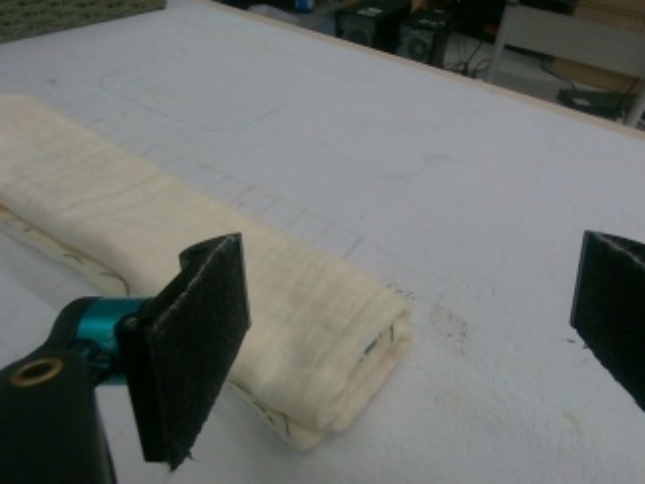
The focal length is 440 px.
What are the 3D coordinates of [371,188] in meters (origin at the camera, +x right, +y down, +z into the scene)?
(0.033, -0.035, 0.283)

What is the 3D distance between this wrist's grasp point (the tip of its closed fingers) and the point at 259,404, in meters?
0.087

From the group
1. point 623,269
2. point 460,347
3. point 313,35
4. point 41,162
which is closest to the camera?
point 623,269

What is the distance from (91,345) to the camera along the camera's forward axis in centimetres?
7.5

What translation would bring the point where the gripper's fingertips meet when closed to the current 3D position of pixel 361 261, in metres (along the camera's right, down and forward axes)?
(0.002, 0.004, 0.122)

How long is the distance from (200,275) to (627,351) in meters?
0.083

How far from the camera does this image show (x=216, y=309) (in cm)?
8.9

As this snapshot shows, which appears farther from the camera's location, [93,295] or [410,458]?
[93,295]

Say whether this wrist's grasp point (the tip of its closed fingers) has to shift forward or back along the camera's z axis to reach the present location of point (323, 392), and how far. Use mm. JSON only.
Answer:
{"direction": "forward", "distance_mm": 37}

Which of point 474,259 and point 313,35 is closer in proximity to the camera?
point 474,259

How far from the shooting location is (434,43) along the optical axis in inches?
64.84

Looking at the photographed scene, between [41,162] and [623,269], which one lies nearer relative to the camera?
[623,269]

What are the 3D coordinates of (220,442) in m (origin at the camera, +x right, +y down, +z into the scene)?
(-0.036, 0.072, 0.162)

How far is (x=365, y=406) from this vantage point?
17.0 cm

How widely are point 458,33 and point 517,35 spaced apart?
1169 millimetres

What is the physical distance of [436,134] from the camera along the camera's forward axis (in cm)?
34.2

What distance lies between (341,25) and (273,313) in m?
1.702

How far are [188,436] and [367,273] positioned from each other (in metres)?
0.157

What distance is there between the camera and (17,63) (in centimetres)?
38.9

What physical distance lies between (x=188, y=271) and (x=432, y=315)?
0.149m

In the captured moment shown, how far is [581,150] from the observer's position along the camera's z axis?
13.34 inches

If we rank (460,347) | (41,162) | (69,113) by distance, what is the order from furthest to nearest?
(69,113) → (41,162) → (460,347)

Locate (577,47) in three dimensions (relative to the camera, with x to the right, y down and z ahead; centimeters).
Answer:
(97.4, -74.5, 157.7)

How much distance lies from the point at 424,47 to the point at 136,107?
1.559 metres

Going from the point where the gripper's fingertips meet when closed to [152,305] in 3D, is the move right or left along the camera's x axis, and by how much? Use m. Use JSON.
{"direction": "left", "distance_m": 0.047}

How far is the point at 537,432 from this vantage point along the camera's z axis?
167 millimetres

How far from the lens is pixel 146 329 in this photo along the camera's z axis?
0.221ft
